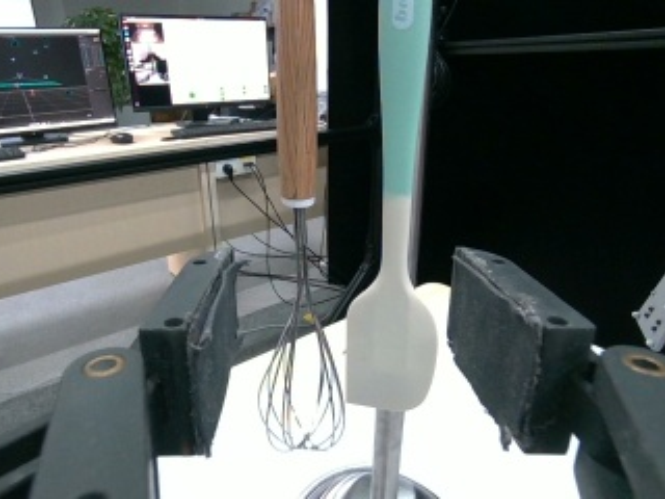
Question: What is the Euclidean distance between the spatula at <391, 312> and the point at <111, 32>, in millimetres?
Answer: Looks like 3862 millimeters.

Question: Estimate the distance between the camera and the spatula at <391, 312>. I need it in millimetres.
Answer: Close to 197 millimeters.

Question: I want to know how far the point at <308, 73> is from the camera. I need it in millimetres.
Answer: The depth is 193 millimeters.

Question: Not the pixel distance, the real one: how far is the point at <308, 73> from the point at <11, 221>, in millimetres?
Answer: 1470 millimeters or so.

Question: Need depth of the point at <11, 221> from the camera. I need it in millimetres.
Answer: It's about 1305 millimeters away.

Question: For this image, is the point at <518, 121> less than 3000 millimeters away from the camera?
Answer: Yes

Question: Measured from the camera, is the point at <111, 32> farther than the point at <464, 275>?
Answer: Yes

